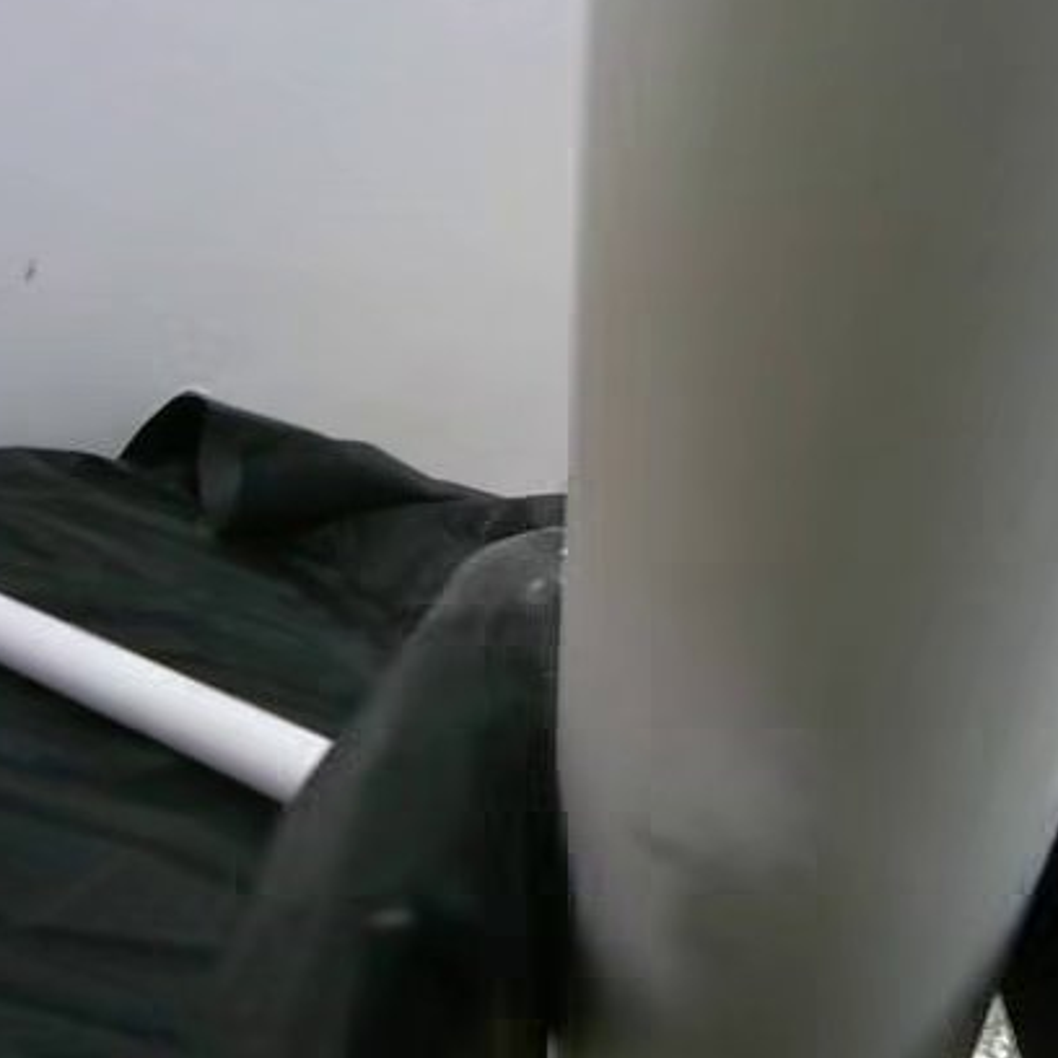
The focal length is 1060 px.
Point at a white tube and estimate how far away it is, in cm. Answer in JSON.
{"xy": [211, 727], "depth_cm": 46.2}
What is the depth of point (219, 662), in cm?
54.5
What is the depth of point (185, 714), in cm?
46.2
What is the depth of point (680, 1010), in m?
0.061
